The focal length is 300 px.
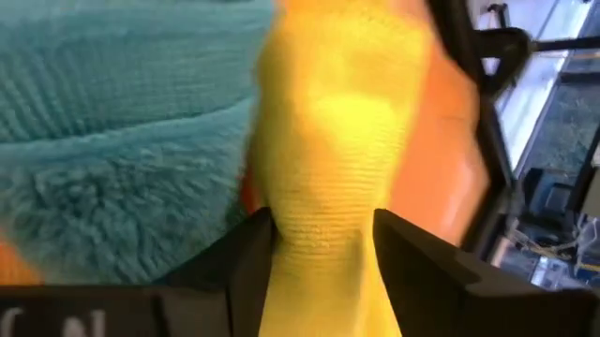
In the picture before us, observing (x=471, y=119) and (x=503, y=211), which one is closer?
(x=471, y=119)

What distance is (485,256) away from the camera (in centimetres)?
35.9

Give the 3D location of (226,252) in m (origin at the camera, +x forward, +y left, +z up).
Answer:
(0.070, 0.017, -0.019)

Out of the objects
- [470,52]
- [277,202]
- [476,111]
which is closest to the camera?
[277,202]

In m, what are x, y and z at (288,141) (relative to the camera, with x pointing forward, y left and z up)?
(0.104, 0.004, 0.009)

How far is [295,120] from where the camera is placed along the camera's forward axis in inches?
4.11

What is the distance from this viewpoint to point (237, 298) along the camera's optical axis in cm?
6.4

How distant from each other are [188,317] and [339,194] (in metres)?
0.07

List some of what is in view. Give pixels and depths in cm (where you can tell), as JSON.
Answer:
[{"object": "yellow roll", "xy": [328, 140], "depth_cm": 10.4}, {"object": "teal towel", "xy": [123, 140]}]

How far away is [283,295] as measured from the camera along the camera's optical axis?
0.10 meters

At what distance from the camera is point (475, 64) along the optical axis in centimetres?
25.3

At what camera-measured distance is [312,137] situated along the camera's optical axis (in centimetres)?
10.3

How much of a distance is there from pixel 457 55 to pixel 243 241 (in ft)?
0.78

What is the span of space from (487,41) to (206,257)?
285 mm

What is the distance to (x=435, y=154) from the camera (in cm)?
27.1

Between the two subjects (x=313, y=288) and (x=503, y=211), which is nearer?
(x=313, y=288)

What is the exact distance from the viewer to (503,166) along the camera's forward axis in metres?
0.34

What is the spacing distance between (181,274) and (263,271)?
2.9 cm
